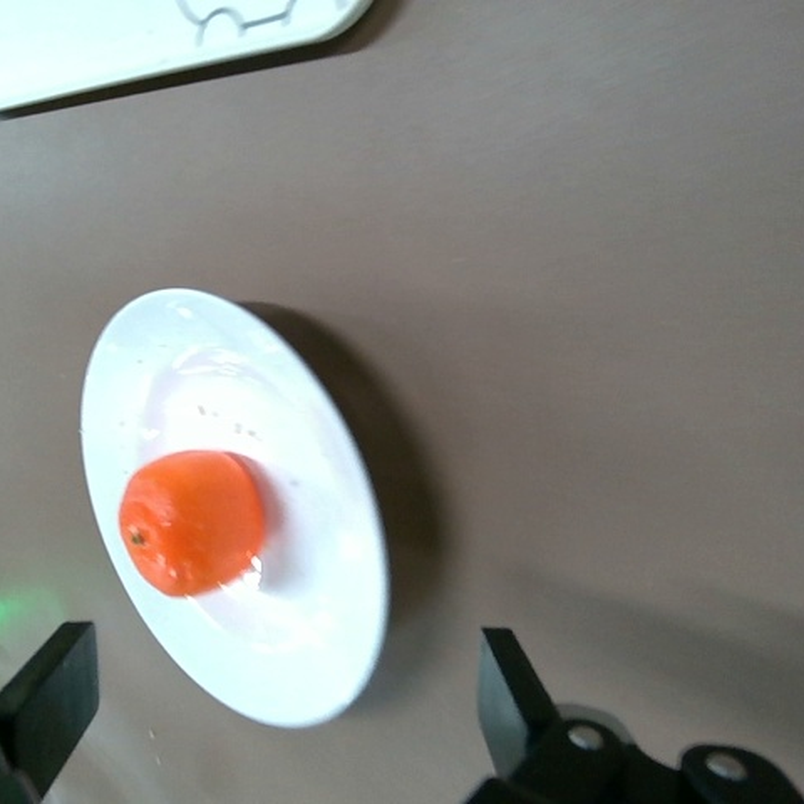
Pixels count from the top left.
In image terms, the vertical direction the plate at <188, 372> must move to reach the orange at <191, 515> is down.
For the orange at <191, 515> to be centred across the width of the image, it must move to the right.
